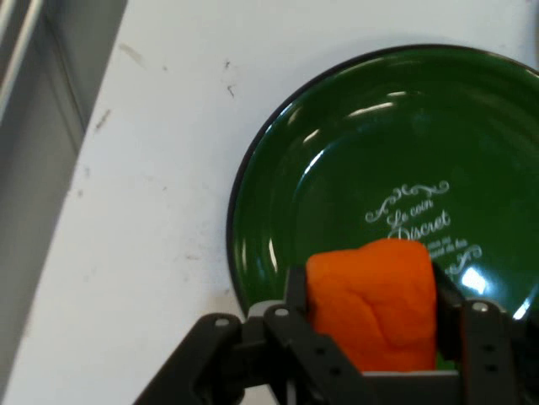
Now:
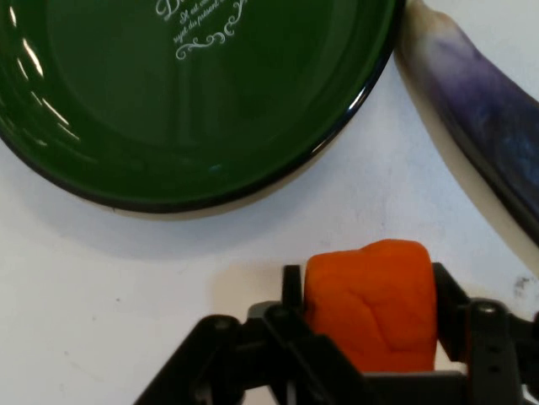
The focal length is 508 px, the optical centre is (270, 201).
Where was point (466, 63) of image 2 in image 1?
out of view
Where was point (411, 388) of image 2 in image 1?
on the gripper
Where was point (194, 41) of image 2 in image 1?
hidden
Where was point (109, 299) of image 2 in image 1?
out of view
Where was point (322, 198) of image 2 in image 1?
out of view
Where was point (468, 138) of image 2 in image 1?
out of view
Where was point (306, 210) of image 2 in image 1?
out of view
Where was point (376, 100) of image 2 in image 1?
out of view
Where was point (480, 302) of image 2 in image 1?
on the gripper
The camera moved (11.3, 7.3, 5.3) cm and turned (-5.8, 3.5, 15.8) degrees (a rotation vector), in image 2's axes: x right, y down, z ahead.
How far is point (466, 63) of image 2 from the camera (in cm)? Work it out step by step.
In image 1: out of view, so can't triangulate
Depth ≈ 21.8 cm
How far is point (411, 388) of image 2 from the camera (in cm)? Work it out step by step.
In image 1: it moves with the camera, so can't triangulate
Depth ≈ 10.6 cm
